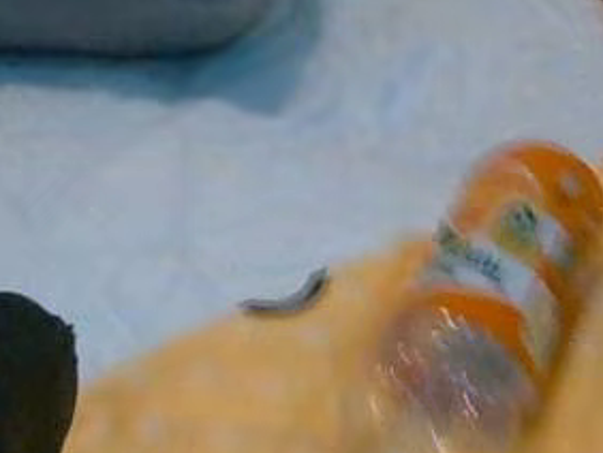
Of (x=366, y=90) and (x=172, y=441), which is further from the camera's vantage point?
(x=366, y=90)

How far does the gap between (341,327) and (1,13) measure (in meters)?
0.319

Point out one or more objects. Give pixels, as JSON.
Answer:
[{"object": "clear plastic bottle", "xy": [465, 375]}]

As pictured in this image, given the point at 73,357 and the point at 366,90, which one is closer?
the point at 73,357

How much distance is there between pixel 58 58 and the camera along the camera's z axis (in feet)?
1.853

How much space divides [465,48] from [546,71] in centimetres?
5.8

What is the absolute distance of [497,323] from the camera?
0.284 m

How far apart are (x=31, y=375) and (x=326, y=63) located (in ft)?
1.586

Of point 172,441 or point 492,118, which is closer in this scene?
point 172,441

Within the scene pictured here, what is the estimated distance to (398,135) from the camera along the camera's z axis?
47.8 centimetres

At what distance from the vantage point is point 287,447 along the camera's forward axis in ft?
0.956

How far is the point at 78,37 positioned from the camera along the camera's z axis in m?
0.529

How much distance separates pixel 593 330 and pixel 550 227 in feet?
0.130

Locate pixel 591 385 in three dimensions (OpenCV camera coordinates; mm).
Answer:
(96, 53, 287)

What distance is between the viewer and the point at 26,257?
413mm

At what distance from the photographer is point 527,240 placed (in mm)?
301

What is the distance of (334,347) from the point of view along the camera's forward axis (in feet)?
1.059

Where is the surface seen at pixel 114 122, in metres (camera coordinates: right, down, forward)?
(-0.108, -0.059, 0.502)
